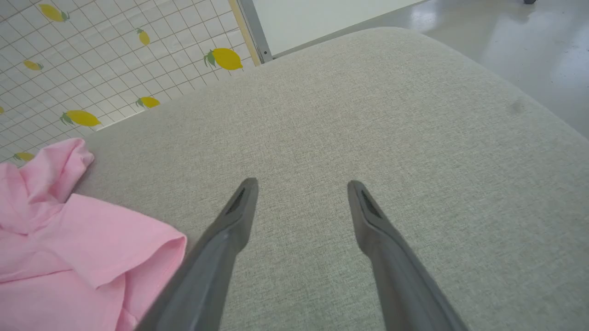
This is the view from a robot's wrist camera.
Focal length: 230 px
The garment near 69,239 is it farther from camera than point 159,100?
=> no
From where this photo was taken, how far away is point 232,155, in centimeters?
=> 23.5 centimeters.
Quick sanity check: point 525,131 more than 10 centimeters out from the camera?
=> yes
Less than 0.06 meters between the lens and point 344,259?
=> no
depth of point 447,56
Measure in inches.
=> Maybe 11.0 inches.
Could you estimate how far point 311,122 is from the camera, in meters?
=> The camera is 0.242 meters from point 311,122.
